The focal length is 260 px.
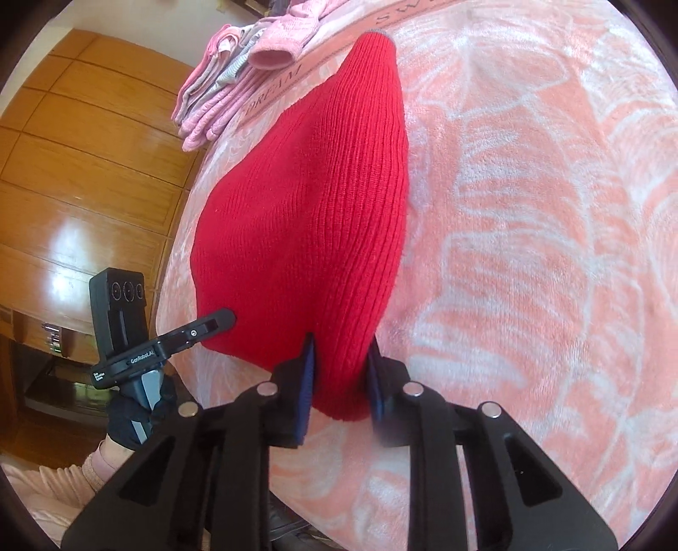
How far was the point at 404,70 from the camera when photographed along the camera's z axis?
0.169 metres

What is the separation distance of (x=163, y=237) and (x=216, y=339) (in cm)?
174.6

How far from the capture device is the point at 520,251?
0.094 metres

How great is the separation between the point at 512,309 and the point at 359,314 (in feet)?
0.221

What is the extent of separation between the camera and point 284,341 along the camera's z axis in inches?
5.93

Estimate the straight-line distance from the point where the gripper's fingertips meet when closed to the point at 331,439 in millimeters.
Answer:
65

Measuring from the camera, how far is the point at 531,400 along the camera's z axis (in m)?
0.076

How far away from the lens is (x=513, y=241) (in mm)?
97

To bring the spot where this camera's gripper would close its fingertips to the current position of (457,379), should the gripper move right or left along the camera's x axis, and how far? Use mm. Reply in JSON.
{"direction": "right", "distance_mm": 51}

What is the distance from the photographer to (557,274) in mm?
80

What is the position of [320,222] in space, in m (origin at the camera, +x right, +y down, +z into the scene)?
(-0.009, -0.027, 0.122)

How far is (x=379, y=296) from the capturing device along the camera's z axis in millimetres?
112

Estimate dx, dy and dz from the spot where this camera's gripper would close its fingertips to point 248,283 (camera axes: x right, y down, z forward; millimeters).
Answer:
(-70, -33, 56)

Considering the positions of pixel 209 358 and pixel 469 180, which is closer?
pixel 469 180

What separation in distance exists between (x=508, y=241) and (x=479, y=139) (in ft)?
0.208

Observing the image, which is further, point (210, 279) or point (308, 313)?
point (210, 279)

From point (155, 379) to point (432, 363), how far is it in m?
0.261

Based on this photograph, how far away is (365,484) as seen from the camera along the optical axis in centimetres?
11.4

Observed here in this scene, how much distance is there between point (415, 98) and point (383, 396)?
0.636 ft

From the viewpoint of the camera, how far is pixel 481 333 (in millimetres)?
100

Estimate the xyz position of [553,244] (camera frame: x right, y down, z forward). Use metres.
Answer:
(0.092, -0.014, 0.083)

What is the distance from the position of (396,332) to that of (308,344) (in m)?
0.045

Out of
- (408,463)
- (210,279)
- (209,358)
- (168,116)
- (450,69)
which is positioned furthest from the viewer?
(168,116)

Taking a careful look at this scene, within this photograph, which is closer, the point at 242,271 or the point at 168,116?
the point at 242,271

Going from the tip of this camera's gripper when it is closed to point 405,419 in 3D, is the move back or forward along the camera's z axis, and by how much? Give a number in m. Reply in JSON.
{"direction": "back", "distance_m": 0.056}

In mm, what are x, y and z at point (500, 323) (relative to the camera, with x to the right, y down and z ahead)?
(68, 19, 95)

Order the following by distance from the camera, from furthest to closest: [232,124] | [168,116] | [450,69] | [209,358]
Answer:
[168,116]
[232,124]
[209,358]
[450,69]
